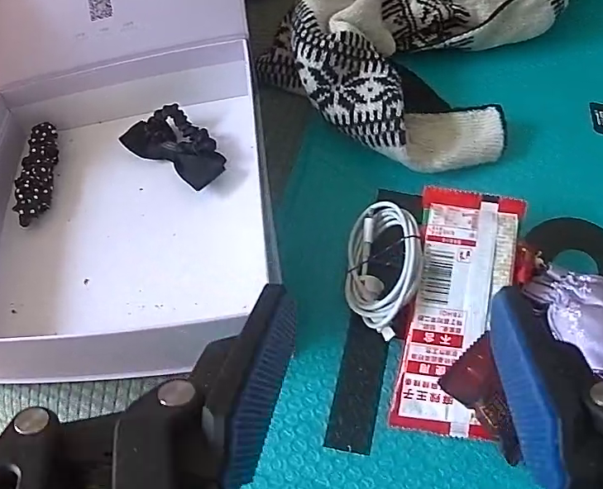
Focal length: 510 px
1. What is the true 3D distance from the point at 465,269 to the point at 171,414, in centimetres?
22.1 cm
2. Of the point at 171,414 and the point at 164,357, which one is farther from the camera?
the point at 164,357
3. How far off is the point at 164,357 from the point at 525,239, in centimetres?
23.8 cm
4. Which is farther away in this picture, the point at 465,269 or the point at 196,24?
the point at 196,24
5. What is the depth value of the point at 155,335, in centimetres?
25.1 cm
6. The point at 525,239 or the point at 306,428: which one is nearer the camera?
the point at 306,428
7. need distance the point at 306,428 to the point at 155,335
In centimetres, please.
9.4 cm
